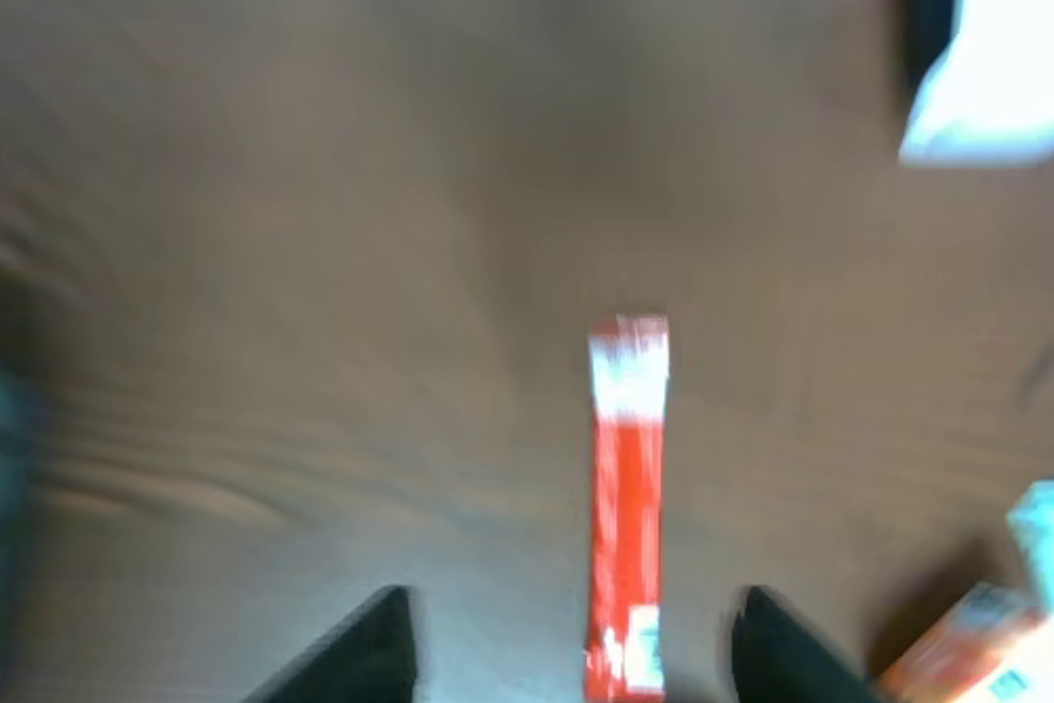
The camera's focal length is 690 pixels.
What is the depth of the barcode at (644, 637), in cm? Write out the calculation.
True size ≈ 3.6 cm
Edge pixels: (644, 607), (644, 689)
Size in pixels = 689 - 607 = 82 px
Distance = focal length · true size / size in pixels = 690 · 3.6 / 82 = 30.3 cm
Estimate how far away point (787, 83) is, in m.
0.333
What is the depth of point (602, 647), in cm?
29.8
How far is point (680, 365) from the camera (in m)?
0.314
